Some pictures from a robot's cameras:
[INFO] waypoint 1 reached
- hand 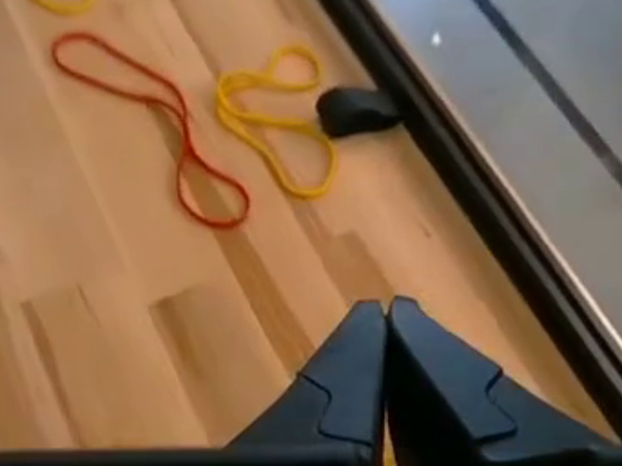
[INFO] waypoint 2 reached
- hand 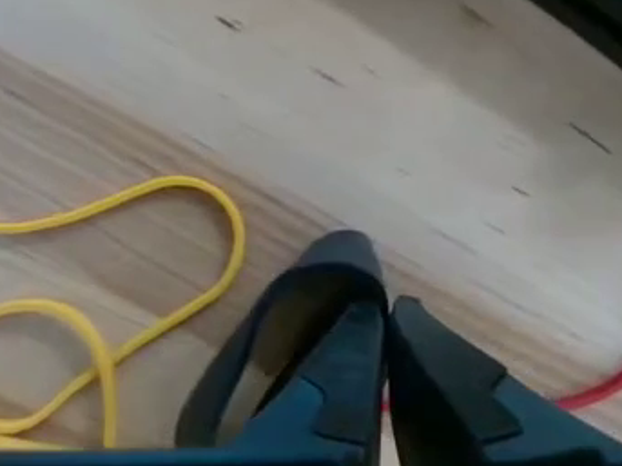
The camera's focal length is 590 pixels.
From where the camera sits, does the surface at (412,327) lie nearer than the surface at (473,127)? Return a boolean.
True

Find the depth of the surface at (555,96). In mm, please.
Its depth is about 128mm.

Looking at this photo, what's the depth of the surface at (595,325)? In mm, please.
The surface at (595,325) sits about 134mm away.

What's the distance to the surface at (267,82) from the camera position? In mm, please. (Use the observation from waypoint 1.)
That's 346mm.

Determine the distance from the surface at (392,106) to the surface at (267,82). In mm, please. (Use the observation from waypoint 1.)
75mm

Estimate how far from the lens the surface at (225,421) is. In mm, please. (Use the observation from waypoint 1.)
255mm or so.

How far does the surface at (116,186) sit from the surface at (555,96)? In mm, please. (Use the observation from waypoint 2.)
Close to 96mm.

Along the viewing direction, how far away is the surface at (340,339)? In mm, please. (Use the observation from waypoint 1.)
I'd say 85mm.

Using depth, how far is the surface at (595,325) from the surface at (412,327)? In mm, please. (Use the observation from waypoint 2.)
It comes to 67mm.

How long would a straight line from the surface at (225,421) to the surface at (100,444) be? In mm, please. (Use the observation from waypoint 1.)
They're about 50mm apart.

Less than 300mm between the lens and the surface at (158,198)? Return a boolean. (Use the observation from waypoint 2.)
True

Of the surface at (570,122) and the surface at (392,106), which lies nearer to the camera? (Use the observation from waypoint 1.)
The surface at (392,106) sits closer.

